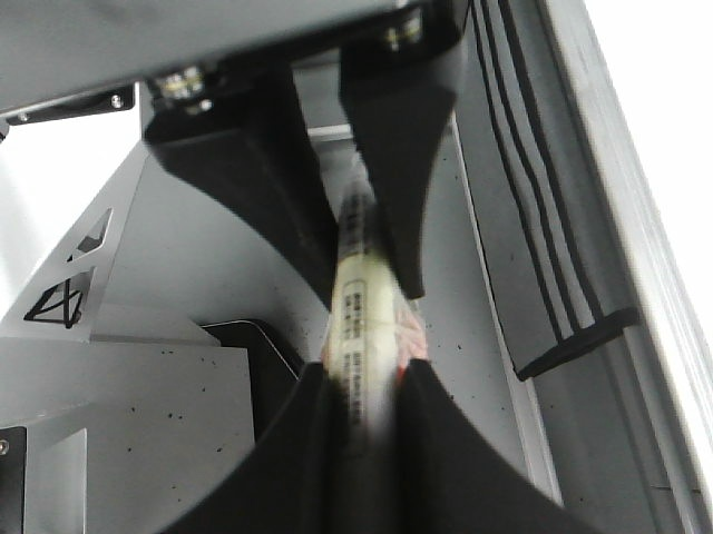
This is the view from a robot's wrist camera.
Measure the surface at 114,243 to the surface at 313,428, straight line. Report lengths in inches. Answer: Approximately 17.9 inches
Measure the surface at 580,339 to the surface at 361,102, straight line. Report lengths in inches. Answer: Approximately 15.1 inches
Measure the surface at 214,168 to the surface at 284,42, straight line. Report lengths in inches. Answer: Approximately 1.1 inches
